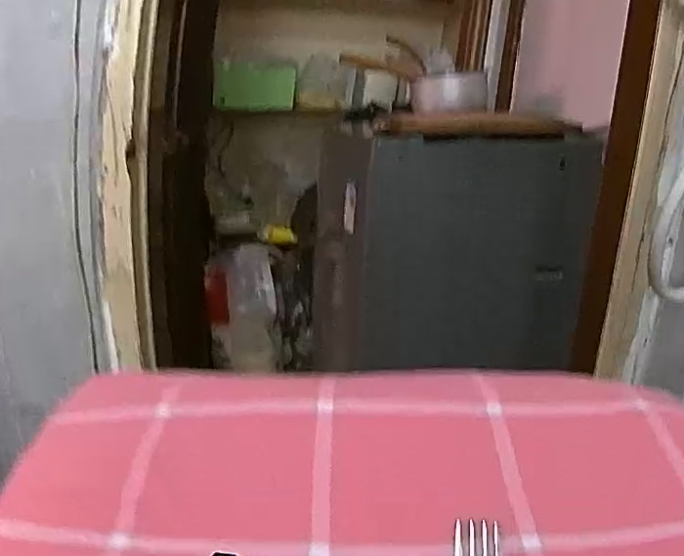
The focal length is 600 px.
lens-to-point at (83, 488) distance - 0.30 meters.
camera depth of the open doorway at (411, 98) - 1.45 meters.
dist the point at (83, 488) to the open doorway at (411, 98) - 1.31 meters.
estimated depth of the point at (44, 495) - 0.29 meters.
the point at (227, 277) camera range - 1.64 meters.
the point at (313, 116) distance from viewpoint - 1.93 meters.
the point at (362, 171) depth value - 1.12 meters.
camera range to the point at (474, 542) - 0.26 meters.
